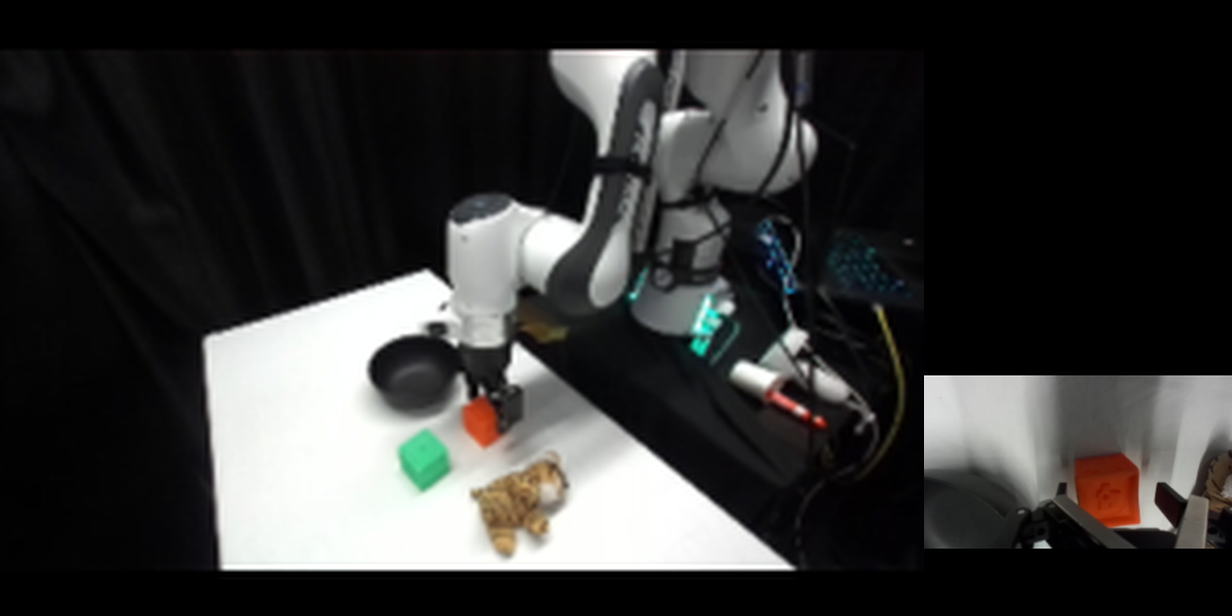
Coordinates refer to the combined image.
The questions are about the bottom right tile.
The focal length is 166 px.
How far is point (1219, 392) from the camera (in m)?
0.17
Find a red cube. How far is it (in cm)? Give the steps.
Position in the image: (1109, 488)
Edge pixels: (1077, 492), (1138, 490)
Span in the image = sqrt((1138 - 1077)**2 + (492 - 490)**2) = 61 px
True span ~ 5.4 cm
Depth = focal length * true span / span in the image = 166 * 5.4 / 61 = 14.7 cm
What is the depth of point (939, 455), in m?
0.18
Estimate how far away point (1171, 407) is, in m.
0.17
